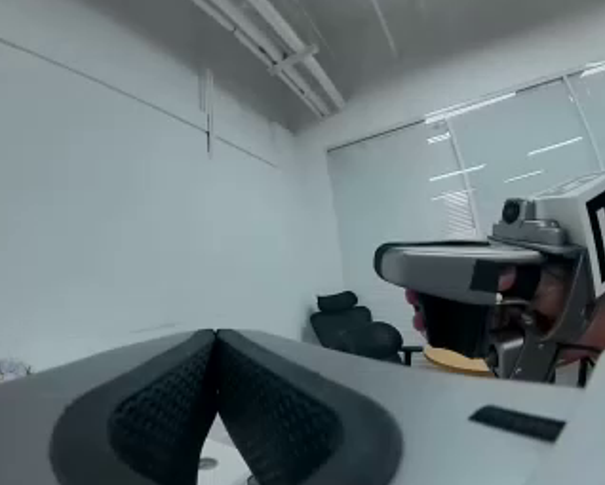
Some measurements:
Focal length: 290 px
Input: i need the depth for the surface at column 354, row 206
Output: 98.6in from the camera.
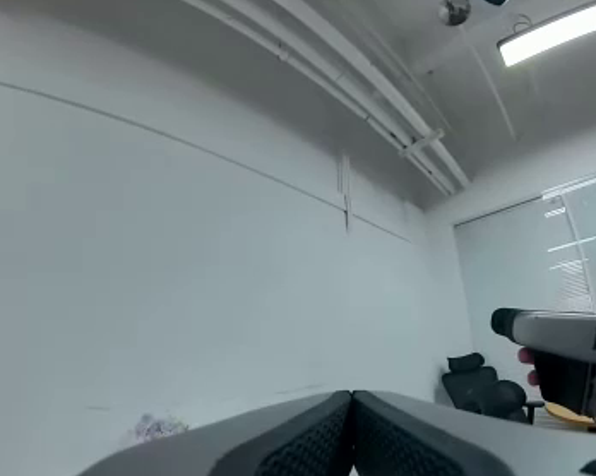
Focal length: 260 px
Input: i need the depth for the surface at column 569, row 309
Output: 49.9in from the camera.
